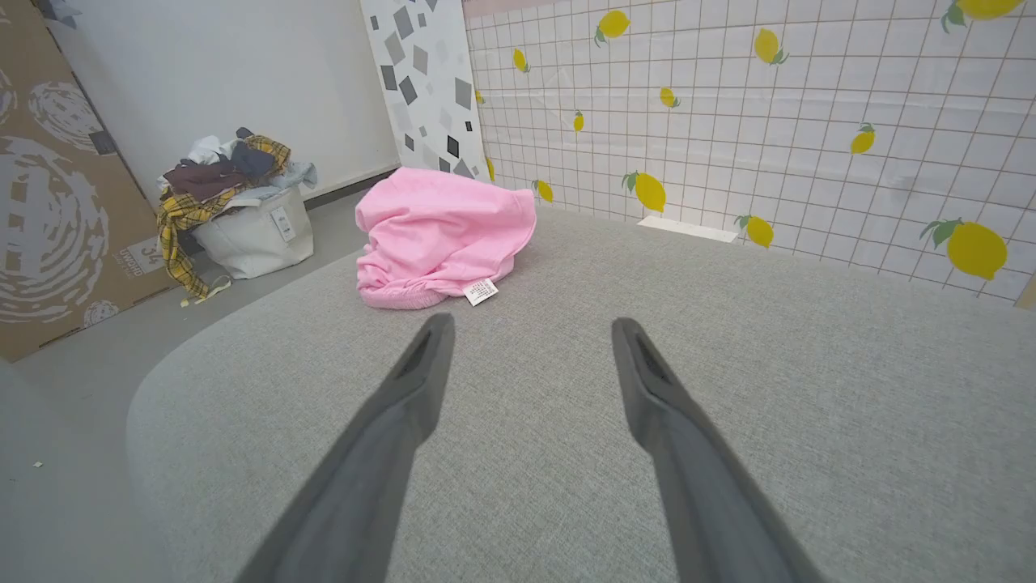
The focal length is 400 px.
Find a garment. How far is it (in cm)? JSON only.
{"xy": [447, 223], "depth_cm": 35.5}
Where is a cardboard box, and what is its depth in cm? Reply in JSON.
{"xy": [81, 253], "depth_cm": 117.7}
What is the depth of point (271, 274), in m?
1.357
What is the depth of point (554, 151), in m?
1.100
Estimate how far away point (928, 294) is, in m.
0.300
